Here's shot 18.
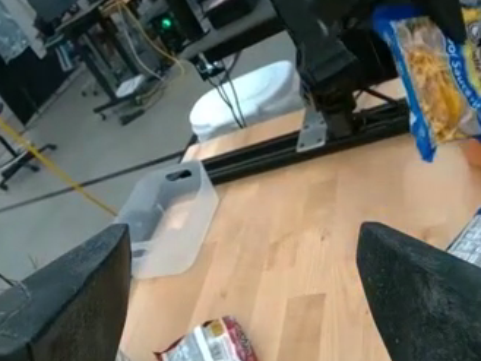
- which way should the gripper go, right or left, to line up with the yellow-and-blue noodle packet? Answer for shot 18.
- Right
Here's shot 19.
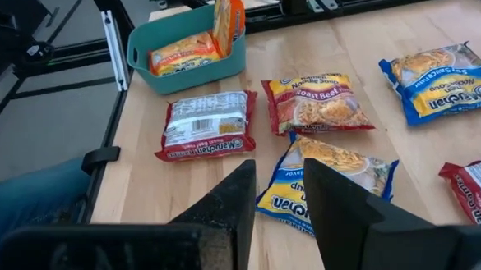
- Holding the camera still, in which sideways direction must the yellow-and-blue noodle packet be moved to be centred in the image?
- Left
